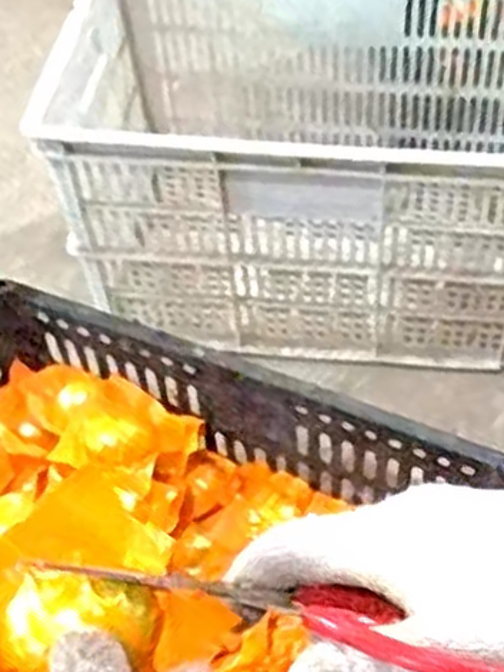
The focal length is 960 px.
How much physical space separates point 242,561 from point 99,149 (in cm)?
56.3

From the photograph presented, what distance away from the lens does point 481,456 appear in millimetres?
625

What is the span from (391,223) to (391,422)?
0.259 metres

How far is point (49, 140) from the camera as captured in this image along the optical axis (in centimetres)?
84.3

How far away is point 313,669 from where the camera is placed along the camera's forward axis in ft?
0.951

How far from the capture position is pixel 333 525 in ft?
1.116

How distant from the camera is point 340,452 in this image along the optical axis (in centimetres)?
69.9

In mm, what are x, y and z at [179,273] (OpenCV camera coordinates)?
(-68, -57, 952)

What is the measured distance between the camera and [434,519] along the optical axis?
0.339m

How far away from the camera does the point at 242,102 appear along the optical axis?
1137mm

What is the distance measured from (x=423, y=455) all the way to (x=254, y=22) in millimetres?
591

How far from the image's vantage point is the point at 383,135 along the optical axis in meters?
1.121

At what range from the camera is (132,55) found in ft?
3.624

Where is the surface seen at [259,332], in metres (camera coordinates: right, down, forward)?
(0.009, -0.001, 0.998)

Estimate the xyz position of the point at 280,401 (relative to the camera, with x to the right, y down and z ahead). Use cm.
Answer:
(2.2, 4.8, 69.4)
